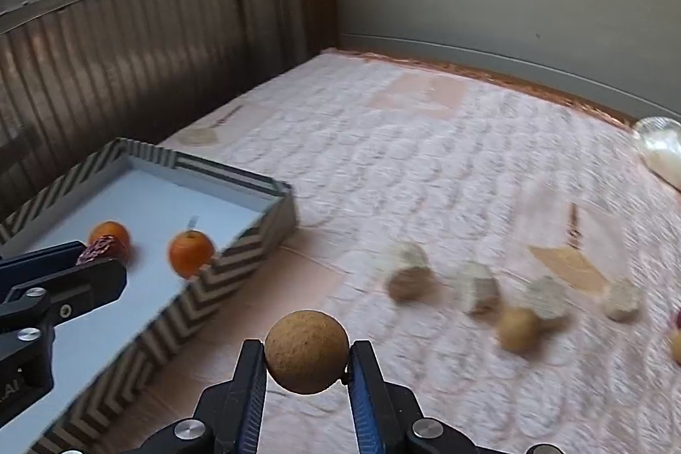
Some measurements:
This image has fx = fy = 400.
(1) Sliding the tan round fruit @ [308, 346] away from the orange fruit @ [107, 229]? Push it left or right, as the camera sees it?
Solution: Right
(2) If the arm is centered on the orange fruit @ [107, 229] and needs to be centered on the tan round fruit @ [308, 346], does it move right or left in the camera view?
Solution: Right
